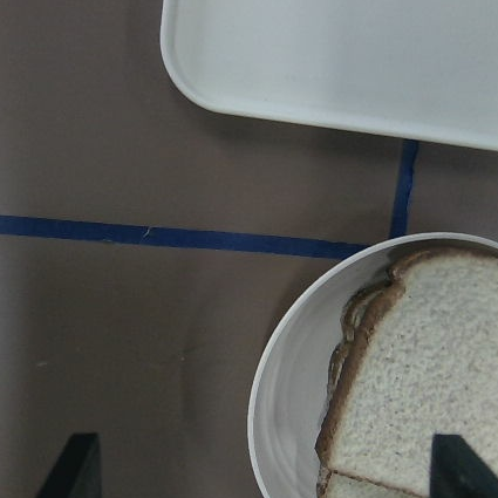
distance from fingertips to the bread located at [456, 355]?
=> 16.5 cm
